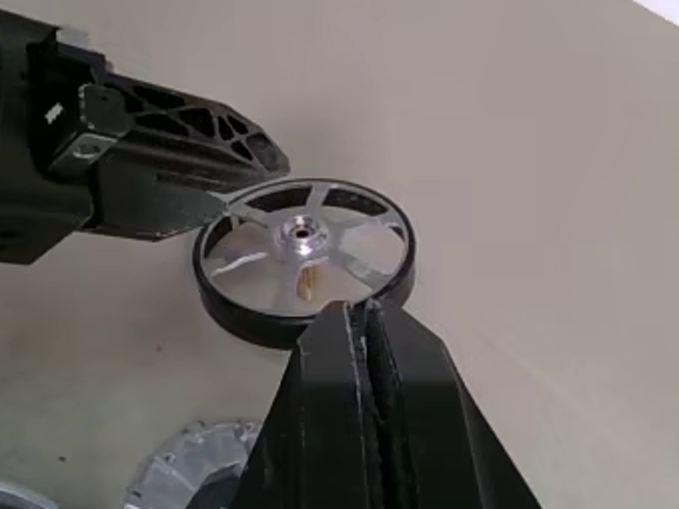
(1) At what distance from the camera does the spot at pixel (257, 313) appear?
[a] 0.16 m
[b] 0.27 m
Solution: b
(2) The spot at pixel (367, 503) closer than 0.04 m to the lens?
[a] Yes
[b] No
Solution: b
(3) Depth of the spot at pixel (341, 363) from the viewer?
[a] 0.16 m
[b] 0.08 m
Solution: b
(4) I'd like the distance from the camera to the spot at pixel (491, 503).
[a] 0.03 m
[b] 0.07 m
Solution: b
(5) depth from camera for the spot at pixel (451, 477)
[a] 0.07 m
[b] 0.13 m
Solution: a
